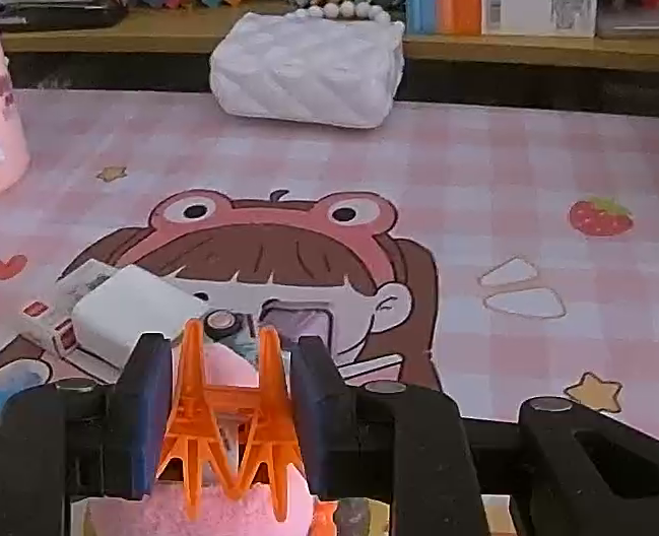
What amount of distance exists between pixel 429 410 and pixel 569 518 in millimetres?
27

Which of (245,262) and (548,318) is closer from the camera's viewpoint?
(548,318)

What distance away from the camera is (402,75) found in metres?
0.50

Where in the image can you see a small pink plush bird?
[202,520]

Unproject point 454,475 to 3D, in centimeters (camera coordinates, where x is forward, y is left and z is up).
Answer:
(7.8, -1.4, -2.2)

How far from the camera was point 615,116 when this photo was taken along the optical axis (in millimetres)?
504

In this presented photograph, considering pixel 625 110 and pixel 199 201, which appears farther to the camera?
pixel 625 110

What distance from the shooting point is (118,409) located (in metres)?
0.10

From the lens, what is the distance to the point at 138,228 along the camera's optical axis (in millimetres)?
416

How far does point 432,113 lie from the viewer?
1.703 ft

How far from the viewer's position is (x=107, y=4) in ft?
1.97

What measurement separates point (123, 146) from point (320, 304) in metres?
0.22

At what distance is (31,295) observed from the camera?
0.37 metres

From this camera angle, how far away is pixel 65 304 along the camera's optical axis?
33.8 cm

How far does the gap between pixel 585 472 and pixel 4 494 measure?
60 mm

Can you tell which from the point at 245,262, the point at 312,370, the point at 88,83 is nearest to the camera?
the point at 312,370

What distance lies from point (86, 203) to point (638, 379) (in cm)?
32.2

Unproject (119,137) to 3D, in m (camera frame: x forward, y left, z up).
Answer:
(0.512, 0.147, 0.091)
